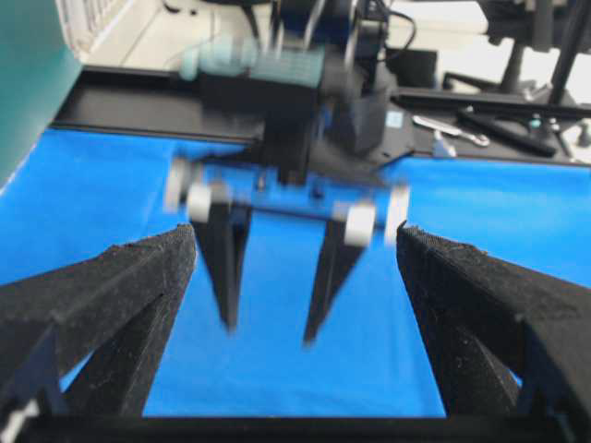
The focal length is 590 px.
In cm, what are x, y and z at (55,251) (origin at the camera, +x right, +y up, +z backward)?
(-23.1, -3.4, -59.0)

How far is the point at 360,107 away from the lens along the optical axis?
0.697m

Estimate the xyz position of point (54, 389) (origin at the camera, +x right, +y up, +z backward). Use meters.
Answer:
(-0.036, -0.027, -0.091)

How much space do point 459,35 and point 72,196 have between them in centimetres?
103.7

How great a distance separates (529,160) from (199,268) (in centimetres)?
46.8

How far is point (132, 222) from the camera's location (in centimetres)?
63.3

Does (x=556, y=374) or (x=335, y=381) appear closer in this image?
(x=556, y=374)

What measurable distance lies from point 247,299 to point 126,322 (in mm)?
436

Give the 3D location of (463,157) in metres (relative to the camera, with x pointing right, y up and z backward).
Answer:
(0.234, 0.079, -0.773)

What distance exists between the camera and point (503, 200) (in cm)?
69.2

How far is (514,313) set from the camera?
9.5cm

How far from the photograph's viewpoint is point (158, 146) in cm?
76.2

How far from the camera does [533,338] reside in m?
0.088

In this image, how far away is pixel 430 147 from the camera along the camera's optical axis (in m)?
0.789

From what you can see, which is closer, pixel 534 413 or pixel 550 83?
pixel 534 413

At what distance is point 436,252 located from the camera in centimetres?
13.3

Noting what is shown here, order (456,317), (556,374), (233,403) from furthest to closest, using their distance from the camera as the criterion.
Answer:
(233,403), (456,317), (556,374)

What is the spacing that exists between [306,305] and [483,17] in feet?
3.643

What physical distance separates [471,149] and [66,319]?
765 mm

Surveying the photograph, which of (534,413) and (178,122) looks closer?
(534,413)

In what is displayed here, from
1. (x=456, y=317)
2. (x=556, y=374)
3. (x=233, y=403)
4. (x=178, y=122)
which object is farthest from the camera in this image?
(x=178, y=122)

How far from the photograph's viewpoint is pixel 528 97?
2.933 feet

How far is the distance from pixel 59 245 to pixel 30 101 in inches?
10.08
